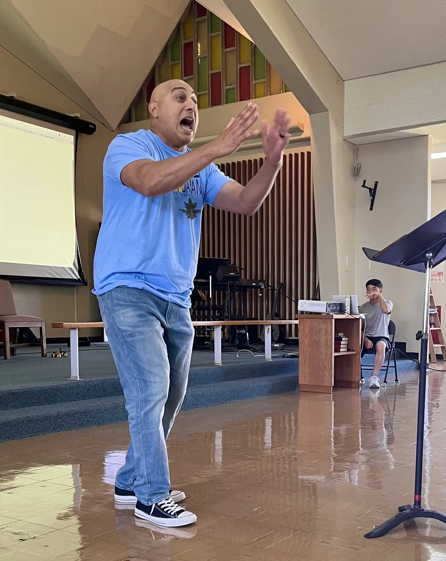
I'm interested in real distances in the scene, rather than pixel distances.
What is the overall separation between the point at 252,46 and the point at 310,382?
19.9 ft

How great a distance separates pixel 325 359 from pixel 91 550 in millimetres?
4188

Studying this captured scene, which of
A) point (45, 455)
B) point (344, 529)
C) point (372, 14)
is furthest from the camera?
point (372, 14)

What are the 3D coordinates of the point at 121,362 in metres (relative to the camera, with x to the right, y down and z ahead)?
(-0.33, 0.27, 2.04)

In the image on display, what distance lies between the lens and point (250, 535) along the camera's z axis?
1.99 metres

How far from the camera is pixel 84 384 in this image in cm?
449

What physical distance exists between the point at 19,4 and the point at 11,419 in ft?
21.6

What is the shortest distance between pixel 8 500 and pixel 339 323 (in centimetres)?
447

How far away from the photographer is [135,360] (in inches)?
78.9

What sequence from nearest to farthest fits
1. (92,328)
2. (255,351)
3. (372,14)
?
(372,14), (255,351), (92,328)

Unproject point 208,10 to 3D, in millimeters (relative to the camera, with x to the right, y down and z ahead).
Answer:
(-241, -4361, 10070)

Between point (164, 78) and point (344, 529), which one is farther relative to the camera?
point (164, 78)

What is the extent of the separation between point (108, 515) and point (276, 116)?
58.1 inches

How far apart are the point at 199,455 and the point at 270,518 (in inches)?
41.6

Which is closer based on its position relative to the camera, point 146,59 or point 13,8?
point 13,8

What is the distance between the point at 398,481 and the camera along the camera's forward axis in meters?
2.70

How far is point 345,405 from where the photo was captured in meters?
5.00

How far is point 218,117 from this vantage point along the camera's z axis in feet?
33.0

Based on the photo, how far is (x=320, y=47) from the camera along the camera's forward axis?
724 centimetres

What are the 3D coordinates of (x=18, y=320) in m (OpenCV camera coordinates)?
(-2.17, 0.42, 6.61)

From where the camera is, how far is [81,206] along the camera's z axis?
998 cm

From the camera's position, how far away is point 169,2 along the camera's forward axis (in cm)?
1003

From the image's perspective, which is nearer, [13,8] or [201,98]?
[13,8]
